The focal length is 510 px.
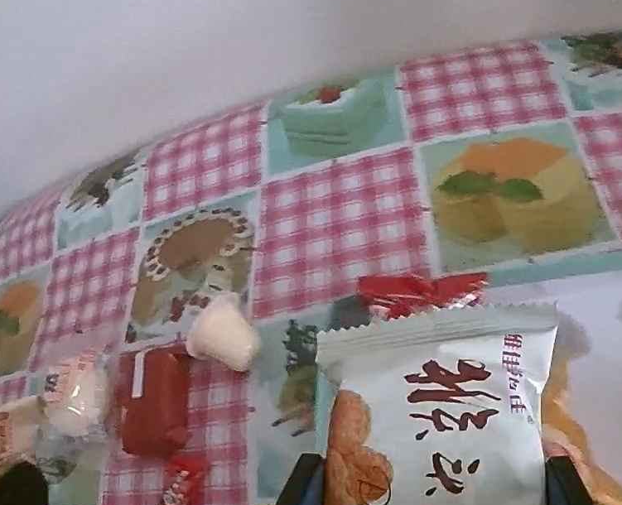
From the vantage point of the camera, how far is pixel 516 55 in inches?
15.22

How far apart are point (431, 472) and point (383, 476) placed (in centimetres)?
1.1

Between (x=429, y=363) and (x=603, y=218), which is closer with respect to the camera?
(x=429, y=363)

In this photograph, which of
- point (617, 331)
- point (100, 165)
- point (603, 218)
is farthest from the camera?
point (100, 165)

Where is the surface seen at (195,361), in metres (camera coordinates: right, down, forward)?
(-0.081, 0.072, 0.342)

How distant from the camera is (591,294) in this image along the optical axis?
25.8 cm

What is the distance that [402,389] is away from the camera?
11.3 cm

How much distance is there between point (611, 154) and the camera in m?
0.31

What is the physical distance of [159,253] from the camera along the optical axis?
1.380 feet

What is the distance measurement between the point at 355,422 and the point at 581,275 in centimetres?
20.4

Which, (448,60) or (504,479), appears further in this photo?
(448,60)

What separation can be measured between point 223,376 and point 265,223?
123 mm

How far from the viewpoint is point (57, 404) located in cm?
31.4

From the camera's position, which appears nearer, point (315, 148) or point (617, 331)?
point (617, 331)

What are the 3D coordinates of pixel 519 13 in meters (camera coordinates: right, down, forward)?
(0.172, -0.223, 0.397)

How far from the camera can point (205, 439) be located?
0.996 feet

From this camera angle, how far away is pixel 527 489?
9.4 cm

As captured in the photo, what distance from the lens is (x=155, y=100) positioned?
49.6 cm

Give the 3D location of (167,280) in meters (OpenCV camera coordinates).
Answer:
(-0.116, 0.019, 0.401)

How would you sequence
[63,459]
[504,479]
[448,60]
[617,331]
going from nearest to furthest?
[504,479]
[617,331]
[63,459]
[448,60]

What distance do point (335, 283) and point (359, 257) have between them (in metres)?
0.02

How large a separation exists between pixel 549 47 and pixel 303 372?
0.33 metres

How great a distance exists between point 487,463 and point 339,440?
0.113 feet
